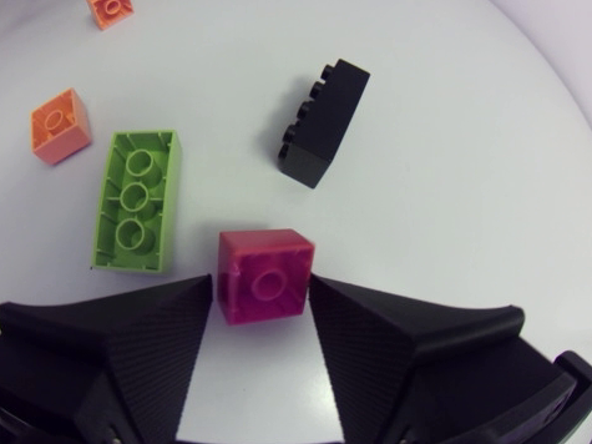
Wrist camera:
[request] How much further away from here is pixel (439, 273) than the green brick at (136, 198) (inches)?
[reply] 1.4 inches
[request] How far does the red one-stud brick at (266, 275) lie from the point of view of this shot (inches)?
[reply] 4.8 inches
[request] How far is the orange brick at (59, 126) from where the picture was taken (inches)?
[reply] 4.1 inches
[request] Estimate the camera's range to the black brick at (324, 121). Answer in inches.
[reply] 4.7 inches
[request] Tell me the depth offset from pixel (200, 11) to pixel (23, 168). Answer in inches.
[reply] -2.1 inches
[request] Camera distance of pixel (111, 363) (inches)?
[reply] 1.8 inches
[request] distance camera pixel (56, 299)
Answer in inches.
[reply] 4.0 inches
